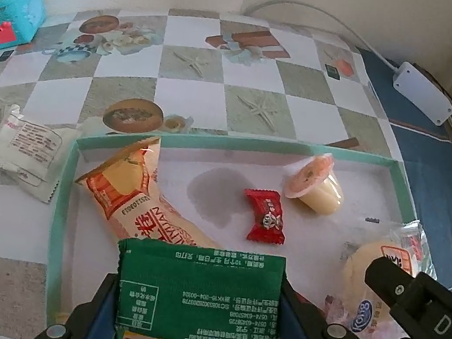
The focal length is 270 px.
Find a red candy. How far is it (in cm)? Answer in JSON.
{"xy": [264, 216], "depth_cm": 18.6}
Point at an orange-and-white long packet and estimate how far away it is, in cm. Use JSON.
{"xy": [134, 198], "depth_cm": 15.2}
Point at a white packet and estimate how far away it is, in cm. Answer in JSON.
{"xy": [23, 151], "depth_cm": 18.2}
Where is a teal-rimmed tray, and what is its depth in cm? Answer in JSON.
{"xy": [229, 142], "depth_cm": 19.5}
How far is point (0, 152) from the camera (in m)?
0.178
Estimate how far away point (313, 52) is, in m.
0.289
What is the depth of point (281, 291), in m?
0.098
